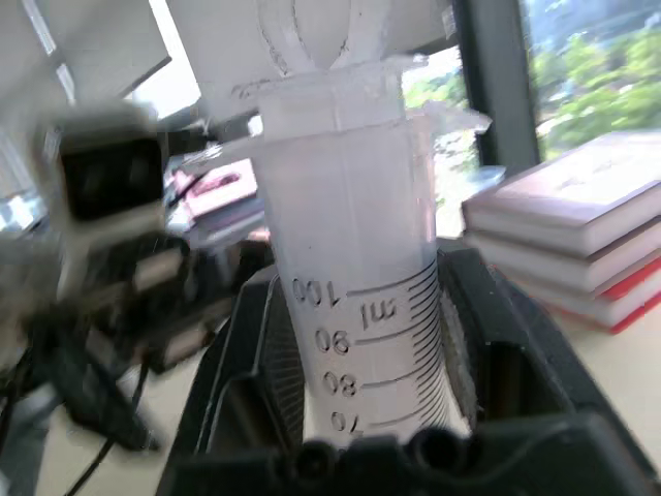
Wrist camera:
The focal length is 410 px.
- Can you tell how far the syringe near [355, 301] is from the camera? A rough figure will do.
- The z-distance from the camera to the syringe near [355, 301] is 8 centimetres.
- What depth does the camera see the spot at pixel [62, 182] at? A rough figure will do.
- The spot at pixel [62, 182] appears at a camera distance of 15 centimetres.
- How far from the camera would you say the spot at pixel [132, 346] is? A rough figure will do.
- The camera sees the spot at pixel [132, 346] at a depth of 16 centimetres.
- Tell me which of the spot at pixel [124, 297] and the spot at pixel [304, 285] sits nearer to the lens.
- Between the spot at pixel [124, 297] and the spot at pixel [304, 285], the lens is nearest to the spot at pixel [304, 285].
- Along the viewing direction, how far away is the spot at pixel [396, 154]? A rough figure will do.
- The z-distance from the camera to the spot at pixel [396, 154] is 7 centimetres.
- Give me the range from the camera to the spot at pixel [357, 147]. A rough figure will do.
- In this image, the depth of the spot at pixel [357, 147] is roughly 7 centimetres.
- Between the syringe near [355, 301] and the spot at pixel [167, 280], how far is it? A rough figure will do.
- The distance of the spot at pixel [167, 280] from the syringe near [355, 301] is about 11 centimetres.
